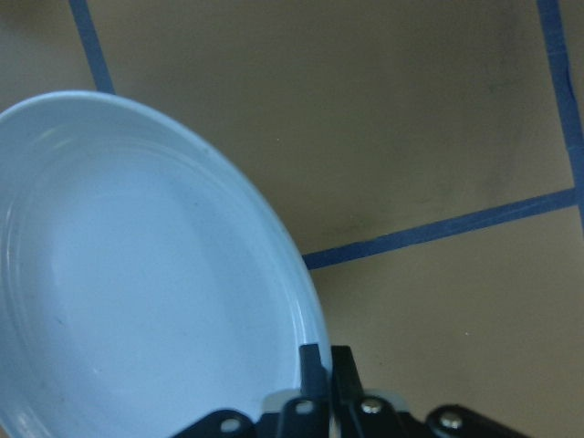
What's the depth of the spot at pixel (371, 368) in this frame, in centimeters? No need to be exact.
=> 26 centimeters
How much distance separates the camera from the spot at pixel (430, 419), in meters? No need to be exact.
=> 0.11 meters
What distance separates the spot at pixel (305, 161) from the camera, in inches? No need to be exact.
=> 10 inches
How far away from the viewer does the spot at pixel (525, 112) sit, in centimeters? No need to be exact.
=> 23 centimeters
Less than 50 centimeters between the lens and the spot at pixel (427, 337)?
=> yes
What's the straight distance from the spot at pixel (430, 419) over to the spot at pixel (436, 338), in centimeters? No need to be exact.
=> 15 centimeters
